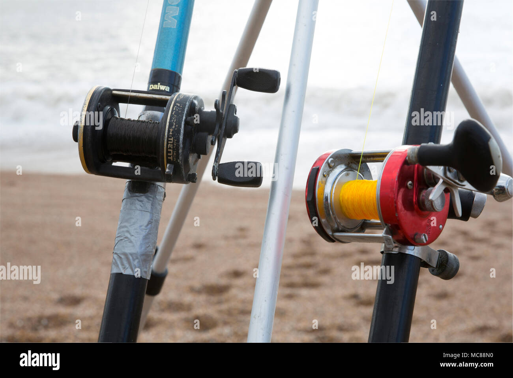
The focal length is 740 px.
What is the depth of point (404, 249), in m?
0.461
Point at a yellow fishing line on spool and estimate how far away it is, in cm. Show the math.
Location: (359, 199)
Opposite edges: (353, 180), (365, 218)
Size in the image = √((365 - 353)² + (218 - 180)²) = 40 px
Actual size ≈ 2.7 cm
Distance from the camera = focal length × actual size / size in the image = 740 × 2.7 / 40 = 50.0 cm
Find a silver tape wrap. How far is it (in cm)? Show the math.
Location: (138, 231)
Opposite edges: (128, 273), (151, 183)
Size in the image = √((151 - 128)² + (273 - 183)²) = 93 px
Actual size ≈ 6.7 cm
Distance from the camera = focal length × actual size / size in the image = 740 × 6.7 / 93 = 53.3 cm
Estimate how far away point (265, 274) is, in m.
0.501
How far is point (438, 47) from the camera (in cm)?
45.8
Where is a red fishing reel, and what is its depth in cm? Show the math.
Location: (402, 189)
Opposite edges: (308, 212), (500, 166)
Size in the image = √((500 - 308)² + (212 - 166)²) = 197 px
Actual size ≈ 12.2 cm
Distance from the camera = focal length × actual size / size in the image = 740 × 12.2 / 197 = 45.8 cm
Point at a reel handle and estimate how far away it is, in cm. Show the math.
Location: (467, 155)
Opposite edges: (418, 146), (502, 163)
Size in the image = √((502 - 418)² + (163 - 146)²) = 86 px
Actual size ≈ 4.6 cm
Distance from the camera = focal length × actual size / size in the image = 740 × 4.6 / 86 = 39.6 cm
